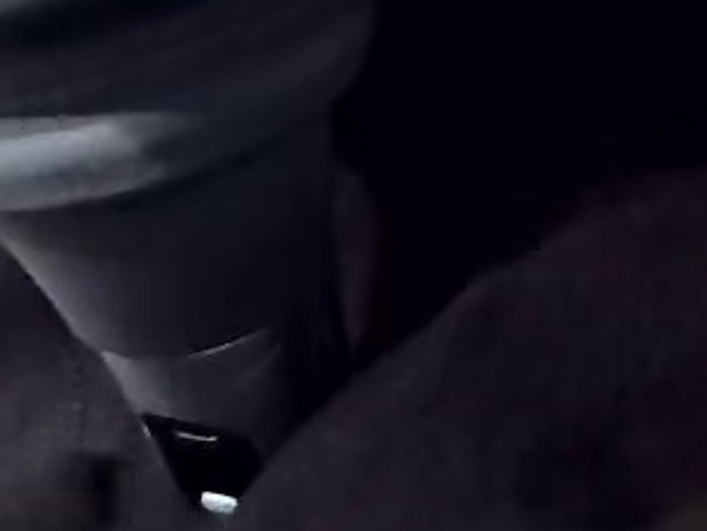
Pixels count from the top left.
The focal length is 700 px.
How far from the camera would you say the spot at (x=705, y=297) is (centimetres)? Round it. 6
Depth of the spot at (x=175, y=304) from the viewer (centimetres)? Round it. 7
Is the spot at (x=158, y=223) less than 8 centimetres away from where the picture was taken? Yep
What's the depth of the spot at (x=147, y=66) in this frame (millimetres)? 55
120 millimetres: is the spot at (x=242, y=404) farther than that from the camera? Nope
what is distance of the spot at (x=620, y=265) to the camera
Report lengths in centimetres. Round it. 7
